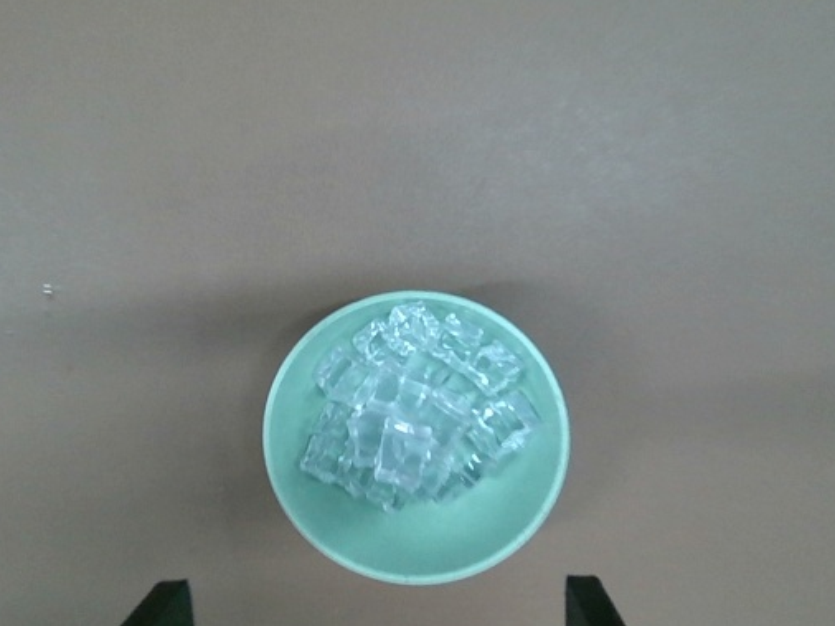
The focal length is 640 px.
**Question:** How far left/right, up/down and in/out from the fingertips is the ice at column 495, row 370 in mm? Answer in a sentence.
**Answer:** Using the gripper's own axes, the move from the fingertips to the ice at column 495, row 370 is 46 mm right, 38 mm up and 135 mm forward.

**Question:** The pale green bowl at column 426, row 544: still ahead of the fingertips after they advance 70 mm in the direction they face? Answer yes or no.
**Answer:** Yes.

**Question:** In image terms, is the pale green bowl at column 426, row 544 left of the end effector? Answer yes or no.
**Answer:** No.

